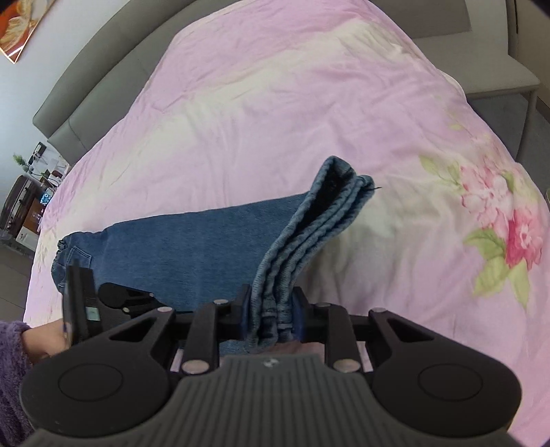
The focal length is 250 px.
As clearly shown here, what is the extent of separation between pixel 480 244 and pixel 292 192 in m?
0.252

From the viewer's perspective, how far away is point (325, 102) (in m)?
0.400

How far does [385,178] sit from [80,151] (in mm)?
1773

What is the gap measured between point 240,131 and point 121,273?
391 millimetres

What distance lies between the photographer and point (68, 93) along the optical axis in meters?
1.053

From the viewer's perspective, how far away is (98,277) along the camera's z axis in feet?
1.792

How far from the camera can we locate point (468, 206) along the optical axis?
21.5cm

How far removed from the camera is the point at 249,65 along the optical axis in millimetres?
602

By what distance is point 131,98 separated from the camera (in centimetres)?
107.9

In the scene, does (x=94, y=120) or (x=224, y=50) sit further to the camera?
(x=94, y=120)

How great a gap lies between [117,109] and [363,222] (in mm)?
1413

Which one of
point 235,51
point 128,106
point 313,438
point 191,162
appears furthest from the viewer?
point 128,106

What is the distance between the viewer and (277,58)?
1.830 ft

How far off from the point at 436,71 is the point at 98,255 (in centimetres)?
94.5

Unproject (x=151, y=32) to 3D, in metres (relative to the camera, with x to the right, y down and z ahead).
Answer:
(-0.575, -0.972, 0.888)

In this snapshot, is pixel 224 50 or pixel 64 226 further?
pixel 64 226

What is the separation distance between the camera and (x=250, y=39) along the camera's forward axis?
622 millimetres

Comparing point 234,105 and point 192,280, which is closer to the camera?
point 192,280

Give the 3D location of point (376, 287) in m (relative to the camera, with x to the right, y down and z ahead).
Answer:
(0.108, 0.056, 0.245)

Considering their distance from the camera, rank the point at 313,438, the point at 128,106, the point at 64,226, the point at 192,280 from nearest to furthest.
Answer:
the point at 313,438
the point at 192,280
the point at 64,226
the point at 128,106

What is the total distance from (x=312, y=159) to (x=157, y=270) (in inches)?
12.85

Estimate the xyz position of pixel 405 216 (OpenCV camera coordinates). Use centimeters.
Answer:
(14.8, -1.8, 25.8)

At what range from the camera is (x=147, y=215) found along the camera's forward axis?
0.527m
